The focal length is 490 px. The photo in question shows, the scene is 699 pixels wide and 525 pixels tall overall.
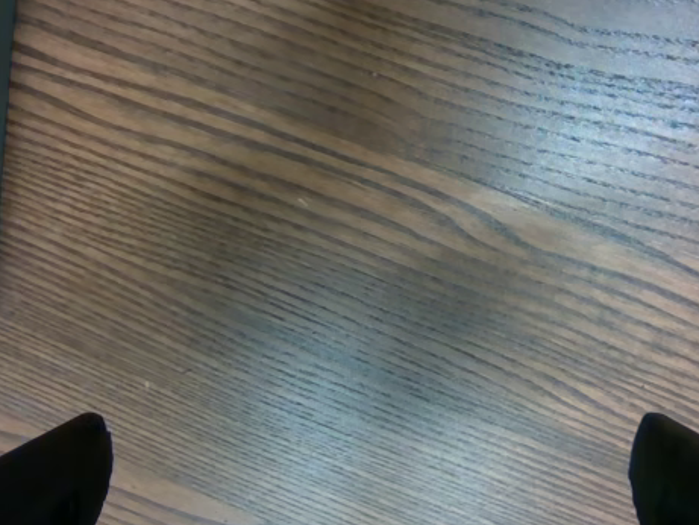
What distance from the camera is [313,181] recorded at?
0.543ft

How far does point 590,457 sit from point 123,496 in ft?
0.640

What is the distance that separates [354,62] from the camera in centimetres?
15.3

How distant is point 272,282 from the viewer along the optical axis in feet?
0.584

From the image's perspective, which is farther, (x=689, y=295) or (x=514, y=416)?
(x=514, y=416)

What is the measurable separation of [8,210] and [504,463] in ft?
0.689

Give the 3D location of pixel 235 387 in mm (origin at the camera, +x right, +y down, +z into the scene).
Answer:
(-44, 49, 192)

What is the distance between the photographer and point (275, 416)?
0.632 feet

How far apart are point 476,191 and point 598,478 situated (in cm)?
11.5

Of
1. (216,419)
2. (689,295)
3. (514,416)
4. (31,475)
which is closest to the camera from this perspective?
(31,475)

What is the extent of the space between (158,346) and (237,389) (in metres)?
0.035

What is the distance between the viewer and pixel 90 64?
168 millimetres

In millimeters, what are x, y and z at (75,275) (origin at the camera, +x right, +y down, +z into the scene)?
(-106, 5, 191)

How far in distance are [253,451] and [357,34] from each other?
159 millimetres

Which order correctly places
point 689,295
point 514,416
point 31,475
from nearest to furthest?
point 31,475
point 689,295
point 514,416

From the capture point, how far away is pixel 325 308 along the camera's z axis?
0.177 metres

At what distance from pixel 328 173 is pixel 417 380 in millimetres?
80

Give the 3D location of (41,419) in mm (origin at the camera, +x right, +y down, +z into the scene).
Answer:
(-133, 68, 214)

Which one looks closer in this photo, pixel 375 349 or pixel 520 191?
pixel 520 191

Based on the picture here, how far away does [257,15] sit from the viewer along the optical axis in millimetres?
155

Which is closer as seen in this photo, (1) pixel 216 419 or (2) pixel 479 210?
(2) pixel 479 210

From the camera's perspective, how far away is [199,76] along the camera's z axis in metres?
0.163

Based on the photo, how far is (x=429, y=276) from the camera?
167mm
